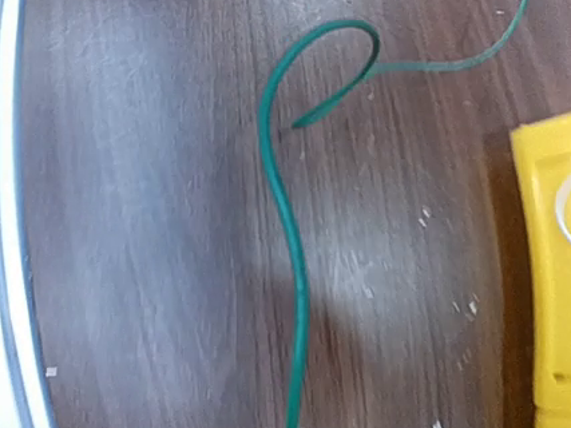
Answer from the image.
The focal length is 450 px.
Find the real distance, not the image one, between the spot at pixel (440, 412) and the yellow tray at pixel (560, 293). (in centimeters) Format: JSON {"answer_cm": 7.4}
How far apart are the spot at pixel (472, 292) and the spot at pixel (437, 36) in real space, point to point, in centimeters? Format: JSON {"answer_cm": 11.5}
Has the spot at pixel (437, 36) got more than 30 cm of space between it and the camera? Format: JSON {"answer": false}
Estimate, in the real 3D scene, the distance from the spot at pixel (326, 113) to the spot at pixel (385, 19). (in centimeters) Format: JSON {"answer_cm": 5.3}
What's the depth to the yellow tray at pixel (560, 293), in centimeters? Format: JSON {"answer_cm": 15.5}
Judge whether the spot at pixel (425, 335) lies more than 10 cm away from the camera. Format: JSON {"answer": true}
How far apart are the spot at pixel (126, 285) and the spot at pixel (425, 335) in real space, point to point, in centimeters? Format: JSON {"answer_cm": 12.9}
